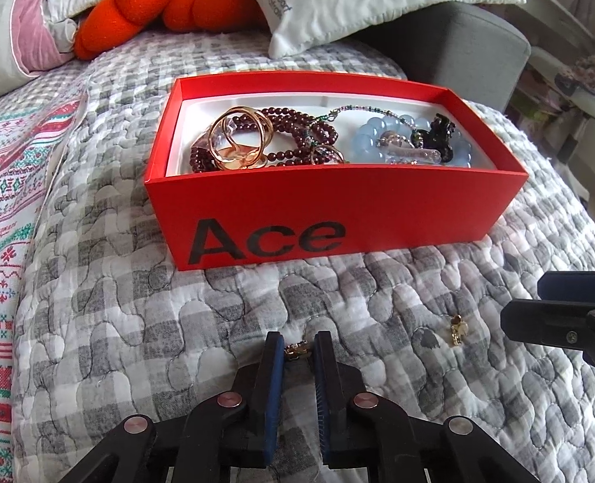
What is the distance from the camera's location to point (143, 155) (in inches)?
7.51

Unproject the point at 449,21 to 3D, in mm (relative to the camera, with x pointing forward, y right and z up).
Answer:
(283, 194, 290)

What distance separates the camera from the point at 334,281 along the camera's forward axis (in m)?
0.145

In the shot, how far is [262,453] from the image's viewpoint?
0.062 meters

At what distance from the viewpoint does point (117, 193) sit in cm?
16.8

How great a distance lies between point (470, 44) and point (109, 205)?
449 millimetres

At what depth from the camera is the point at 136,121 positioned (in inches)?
8.79

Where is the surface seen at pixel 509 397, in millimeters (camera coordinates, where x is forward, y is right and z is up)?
(107, 103, -74)

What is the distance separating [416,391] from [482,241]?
0.109 m

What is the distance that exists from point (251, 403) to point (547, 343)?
116 mm

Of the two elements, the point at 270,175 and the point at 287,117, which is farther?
the point at 287,117

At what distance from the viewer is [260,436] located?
66 mm

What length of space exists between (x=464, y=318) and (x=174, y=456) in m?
0.140

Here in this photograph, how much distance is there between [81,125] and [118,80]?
0.392 ft

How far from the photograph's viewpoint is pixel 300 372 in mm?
114

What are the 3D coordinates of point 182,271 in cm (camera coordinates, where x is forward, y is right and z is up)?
(13.9, -5.5, -1.4)

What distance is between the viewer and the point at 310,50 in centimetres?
39.2

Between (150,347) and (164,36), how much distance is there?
24.39 inches

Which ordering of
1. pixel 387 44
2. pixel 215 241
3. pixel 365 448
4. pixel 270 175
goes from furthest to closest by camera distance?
pixel 387 44, pixel 215 241, pixel 270 175, pixel 365 448

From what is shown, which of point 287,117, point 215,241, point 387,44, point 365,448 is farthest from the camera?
point 387,44

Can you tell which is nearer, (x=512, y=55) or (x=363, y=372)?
(x=363, y=372)

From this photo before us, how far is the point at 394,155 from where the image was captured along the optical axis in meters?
0.137

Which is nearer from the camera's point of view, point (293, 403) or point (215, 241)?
point (293, 403)
